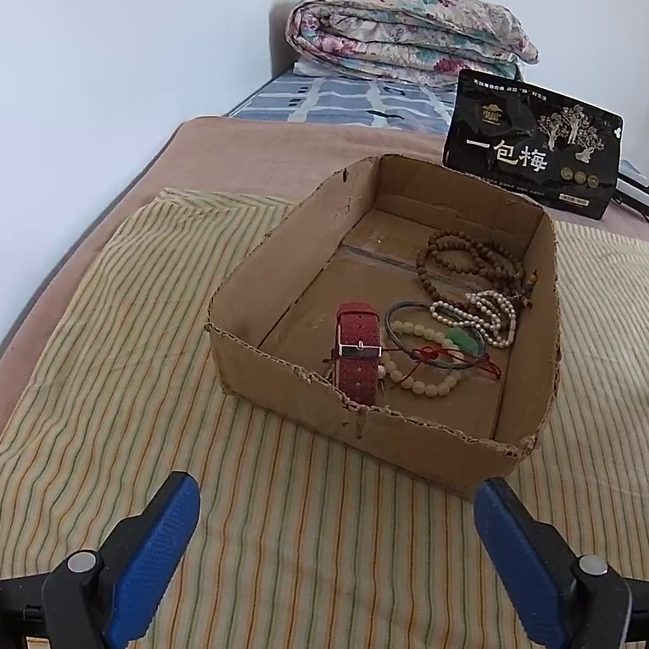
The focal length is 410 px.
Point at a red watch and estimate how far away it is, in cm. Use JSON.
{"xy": [356, 351], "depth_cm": 18.8}
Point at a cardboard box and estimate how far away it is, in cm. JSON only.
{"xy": [438, 444], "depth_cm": 17.0}
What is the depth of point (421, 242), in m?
0.34
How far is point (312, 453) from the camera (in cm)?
21.8
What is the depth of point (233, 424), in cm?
22.7
